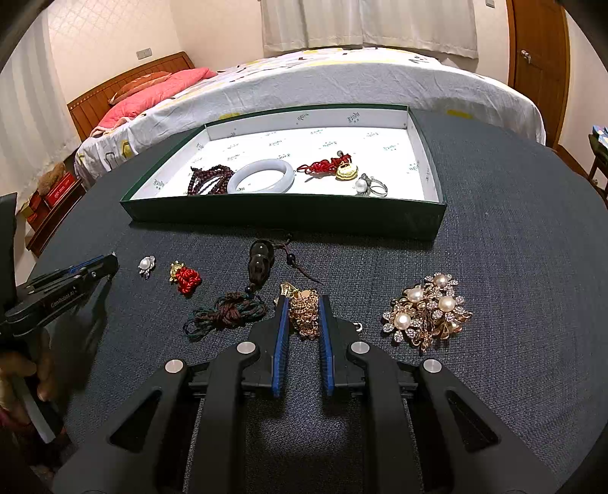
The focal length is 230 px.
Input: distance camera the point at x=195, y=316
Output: It's about 0.137 meters away.
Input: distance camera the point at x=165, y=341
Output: It's about 0.131 meters away.
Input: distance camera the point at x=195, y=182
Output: It's about 0.263 meters away.
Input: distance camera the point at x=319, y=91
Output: It's about 0.449 meters away.
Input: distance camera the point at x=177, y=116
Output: It's about 0.579 meters away.
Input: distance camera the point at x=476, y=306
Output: It's about 0.112 meters away.
